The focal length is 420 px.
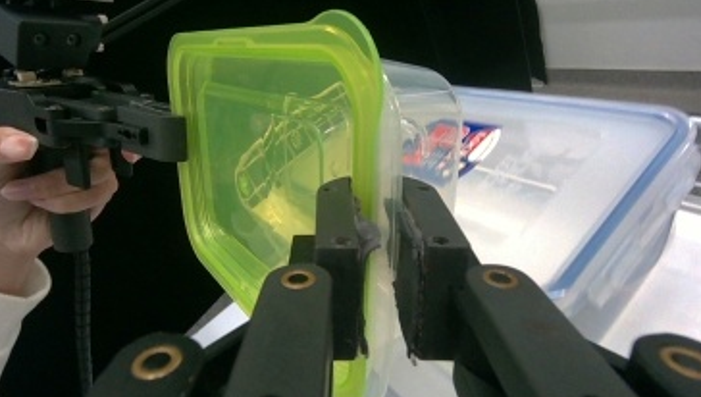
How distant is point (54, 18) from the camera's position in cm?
22.1

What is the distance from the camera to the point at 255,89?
0.170 m

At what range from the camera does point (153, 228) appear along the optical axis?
1121 millimetres

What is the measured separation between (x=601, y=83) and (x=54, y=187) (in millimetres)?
1817

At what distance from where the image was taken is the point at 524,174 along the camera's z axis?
190 mm

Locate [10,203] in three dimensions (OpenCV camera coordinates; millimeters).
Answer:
(-211, 3, 251)

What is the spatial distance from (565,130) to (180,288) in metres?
1.238

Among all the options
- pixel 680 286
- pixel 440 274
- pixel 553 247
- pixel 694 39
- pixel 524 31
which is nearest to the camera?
pixel 440 274

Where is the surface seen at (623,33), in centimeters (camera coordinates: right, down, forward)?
(93.0, -56.3, 143.2)

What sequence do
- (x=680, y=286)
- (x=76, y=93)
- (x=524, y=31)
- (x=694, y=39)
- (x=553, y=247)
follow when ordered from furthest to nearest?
(x=524, y=31), (x=694, y=39), (x=76, y=93), (x=680, y=286), (x=553, y=247)

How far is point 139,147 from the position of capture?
0.678 ft

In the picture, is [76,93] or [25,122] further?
[76,93]

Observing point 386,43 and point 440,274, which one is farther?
point 386,43

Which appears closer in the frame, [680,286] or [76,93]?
[680,286]

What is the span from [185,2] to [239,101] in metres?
0.985

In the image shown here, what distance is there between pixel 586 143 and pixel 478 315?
0.159 metres

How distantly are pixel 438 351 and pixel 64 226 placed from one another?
0.884ft

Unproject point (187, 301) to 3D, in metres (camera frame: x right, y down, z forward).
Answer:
(-0.498, 0.315, 1.272)

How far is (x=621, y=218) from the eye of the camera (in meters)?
0.160

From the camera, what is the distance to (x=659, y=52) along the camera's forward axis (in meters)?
1.401

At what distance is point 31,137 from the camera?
0.209 m

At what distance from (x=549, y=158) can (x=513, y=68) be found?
1.493 metres

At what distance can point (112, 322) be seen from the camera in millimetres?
1159
